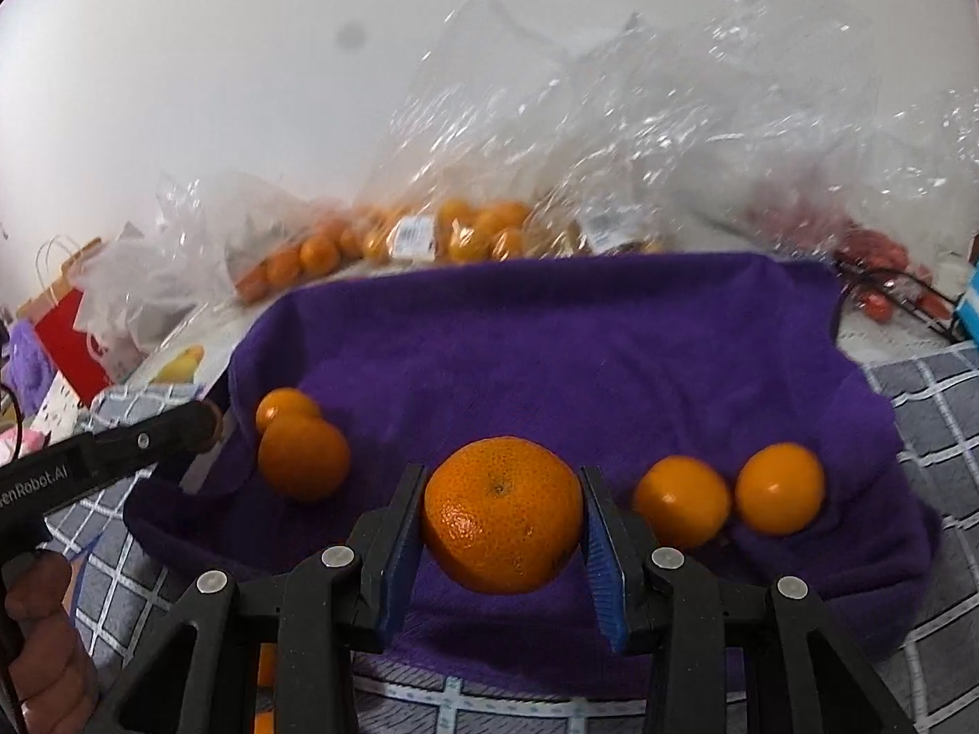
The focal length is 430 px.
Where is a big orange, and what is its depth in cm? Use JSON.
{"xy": [504, 503], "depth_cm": 9.4}
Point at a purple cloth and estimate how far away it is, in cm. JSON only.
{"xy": [617, 362], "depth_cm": 21.5}
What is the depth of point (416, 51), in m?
0.318
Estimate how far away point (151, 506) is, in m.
0.151
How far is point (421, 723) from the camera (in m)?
0.103
